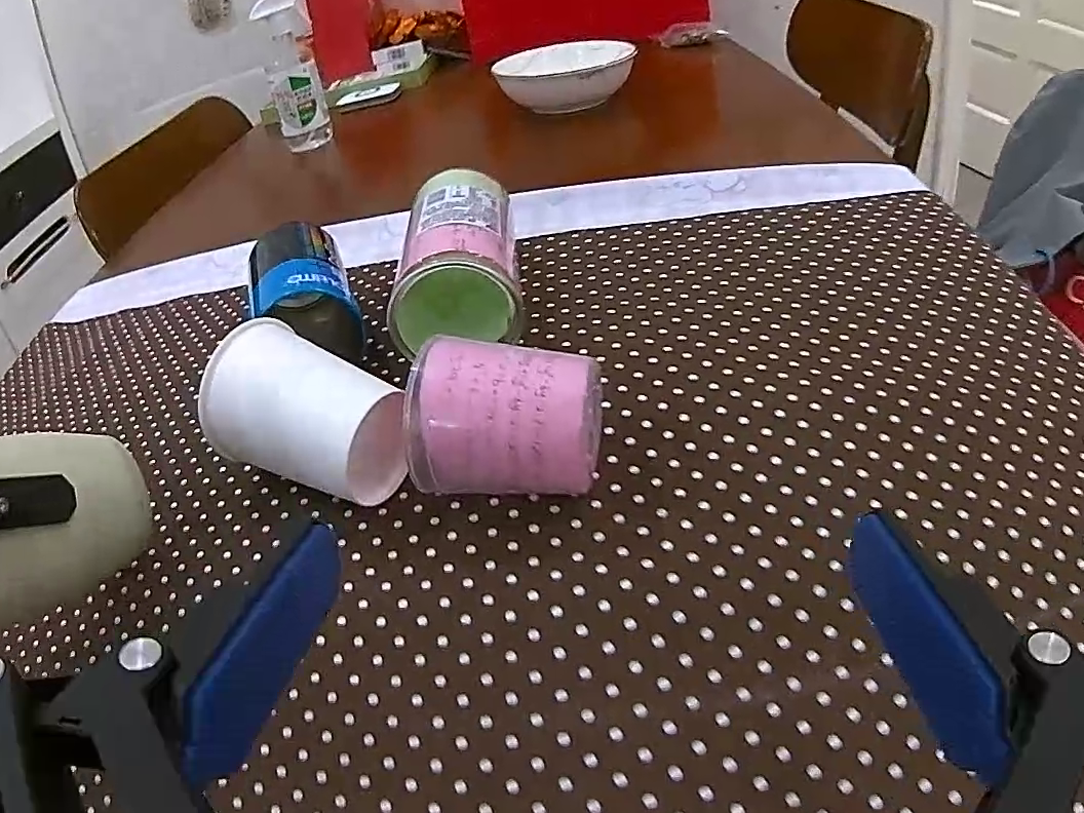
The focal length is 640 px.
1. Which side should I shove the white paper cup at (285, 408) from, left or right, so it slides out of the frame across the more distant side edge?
left
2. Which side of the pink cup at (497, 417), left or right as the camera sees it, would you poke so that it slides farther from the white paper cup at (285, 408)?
left
